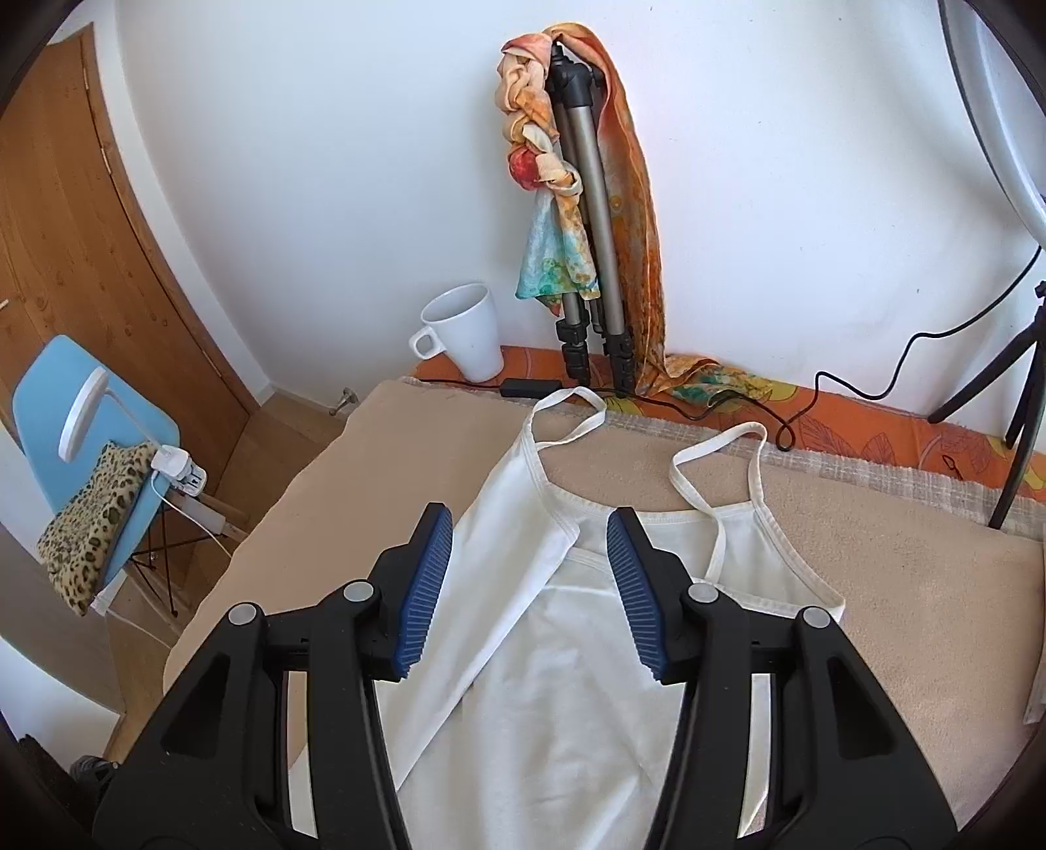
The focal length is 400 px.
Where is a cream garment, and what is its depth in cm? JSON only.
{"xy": [528, 730], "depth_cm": 18.5}
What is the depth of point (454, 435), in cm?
40.4
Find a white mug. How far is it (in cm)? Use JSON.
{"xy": [459, 320], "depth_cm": 40.8}
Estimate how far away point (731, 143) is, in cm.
21.7
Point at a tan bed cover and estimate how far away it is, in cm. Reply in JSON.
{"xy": [444, 441], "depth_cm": 40.2}
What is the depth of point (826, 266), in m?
0.239
